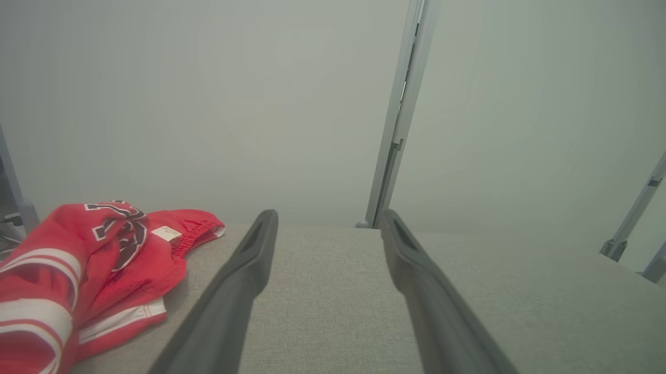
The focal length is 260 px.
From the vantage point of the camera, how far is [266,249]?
8.8 centimetres

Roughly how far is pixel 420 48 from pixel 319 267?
586 mm

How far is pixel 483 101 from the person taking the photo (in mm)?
682

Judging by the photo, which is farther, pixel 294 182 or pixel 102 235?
pixel 294 182

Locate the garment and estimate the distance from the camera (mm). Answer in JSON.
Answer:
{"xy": [78, 269], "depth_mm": 193}

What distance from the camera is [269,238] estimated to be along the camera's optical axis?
0.093 meters

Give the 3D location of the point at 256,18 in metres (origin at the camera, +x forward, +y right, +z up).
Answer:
(0.534, -0.164, 0.391)

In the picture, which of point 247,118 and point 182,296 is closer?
point 182,296

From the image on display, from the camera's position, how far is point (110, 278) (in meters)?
0.231

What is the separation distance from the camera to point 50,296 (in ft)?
0.541

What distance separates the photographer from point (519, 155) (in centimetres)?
75.7

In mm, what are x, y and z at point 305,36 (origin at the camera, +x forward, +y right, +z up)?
(564, -62, 369)

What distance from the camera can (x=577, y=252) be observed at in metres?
0.518

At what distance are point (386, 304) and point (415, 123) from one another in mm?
535

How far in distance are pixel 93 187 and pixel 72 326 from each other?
0.631m

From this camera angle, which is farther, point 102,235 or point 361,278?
point 361,278

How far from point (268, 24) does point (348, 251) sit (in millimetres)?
512

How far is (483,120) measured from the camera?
2.307 feet
